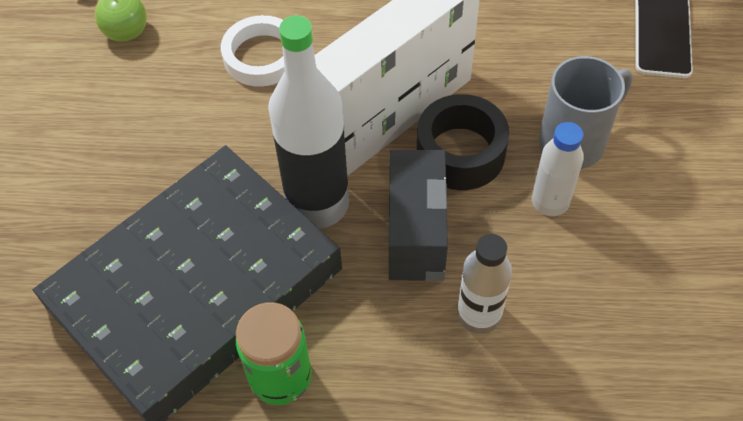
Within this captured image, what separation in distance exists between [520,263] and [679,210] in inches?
8.10

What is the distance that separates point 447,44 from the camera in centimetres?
109.6

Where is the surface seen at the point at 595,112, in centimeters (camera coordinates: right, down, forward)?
(25.1, -11.0, 103.4)

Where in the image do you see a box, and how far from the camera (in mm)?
(187,281), 999 mm

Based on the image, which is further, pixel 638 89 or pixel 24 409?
pixel 638 89

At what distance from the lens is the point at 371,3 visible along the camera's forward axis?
4.208ft

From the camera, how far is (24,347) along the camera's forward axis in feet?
3.34

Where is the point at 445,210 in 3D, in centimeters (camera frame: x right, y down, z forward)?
(8.1, 0.0, 100.8)

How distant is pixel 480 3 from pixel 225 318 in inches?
23.14

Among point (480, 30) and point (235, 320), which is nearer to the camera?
point (235, 320)

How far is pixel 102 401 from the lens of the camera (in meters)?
0.98

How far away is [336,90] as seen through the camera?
950 millimetres

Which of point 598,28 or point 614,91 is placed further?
point 598,28

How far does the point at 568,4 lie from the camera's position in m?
1.27

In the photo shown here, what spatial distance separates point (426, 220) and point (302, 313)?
175mm

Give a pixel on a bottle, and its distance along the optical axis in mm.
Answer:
(558, 170), 1015 mm

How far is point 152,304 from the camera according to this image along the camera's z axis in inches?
38.77

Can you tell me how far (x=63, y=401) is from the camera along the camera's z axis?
38.72 inches

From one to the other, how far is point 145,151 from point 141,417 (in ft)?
1.15
